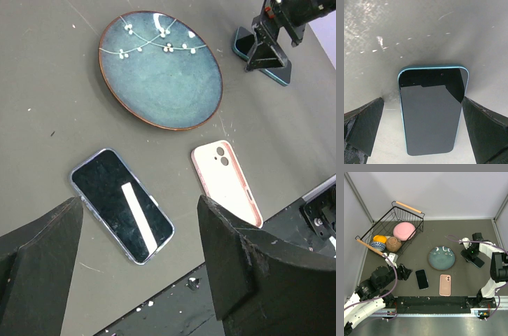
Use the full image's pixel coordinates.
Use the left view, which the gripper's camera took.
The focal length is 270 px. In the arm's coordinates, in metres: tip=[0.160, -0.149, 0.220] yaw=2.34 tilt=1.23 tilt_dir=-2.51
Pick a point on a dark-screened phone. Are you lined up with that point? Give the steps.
Dark-screened phone: at (122, 205)
Spot straight below the gripper: (79, 237)
Offset right in the picture: about 0.050 m
Offset up in the picture: about 0.040 m
Picture right, in the arm's axes = (cos(yaw), sin(yaw)) = (cos(2.34), sin(2.34)) = (-0.696, 0.718)
Picture up, in the arm's axes = (-sin(yaw), cos(yaw)) = (-0.718, -0.696)
Move = offset right * picture right + offset up * picture up = 0.050 * (-0.696, 0.718) + 0.040 * (-0.718, -0.696) = (-0.064, 0.008) m
Goal = tip + move = (0.160, -0.149) + (-0.064, 0.008) = (0.096, -0.141) m
Distance to move = sqrt((-0.064)^2 + 0.008^2) = 0.064 m
Lined up (within 0.02 m)? 0.064 >= 0.02, so no
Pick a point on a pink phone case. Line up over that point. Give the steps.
Pink phone case: at (226, 182)
Spot straight below the gripper: (79, 237)
Offset right in the picture: about 0.225 m
Offset up in the picture: about 0.093 m
Picture right, in the arm's axes = (cos(yaw), sin(yaw)) = (cos(2.34), sin(2.34)) = (-0.696, 0.718)
Picture up, in the arm's axes = (-sin(yaw), cos(yaw)) = (-0.718, -0.696)
Move = offset right * picture right + offset up * picture up = 0.225 * (-0.696, 0.718) + 0.093 * (-0.718, -0.696) = (-0.223, 0.097) m
Goal = tip + move = (0.160, -0.149) + (-0.223, 0.097) = (-0.063, -0.052) m
Distance to move = sqrt((-0.223)^2 + 0.097^2) = 0.243 m
Lined up before the move (within 0.02 m)? 0.243 >= 0.02, so no
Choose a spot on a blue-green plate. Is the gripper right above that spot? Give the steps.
Blue-green plate: at (160, 69)
Spot straight below the gripper: (79, 237)
Offset right in the picture: about 0.106 m
Offset up in the picture: about 0.266 m
Picture right, in the arm's axes = (cos(yaw), sin(yaw)) = (cos(2.34), sin(2.34)) = (-0.696, 0.718)
Picture up, in the arm's axes = (-sin(yaw), cos(yaw)) = (-0.718, -0.696)
Move = offset right * picture right + offset up * picture up = 0.106 * (-0.696, 0.718) + 0.266 * (-0.718, -0.696) = (-0.265, -0.109) m
Goal = tip + move = (0.160, -0.149) + (-0.265, -0.109) = (-0.105, -0.258) m
Distance to move = sqrt((-0.265)^2 + (-0.109)^2) = 0.287 m
Lined up (within 0.02 m)? 0.287 >= 0.02, so no
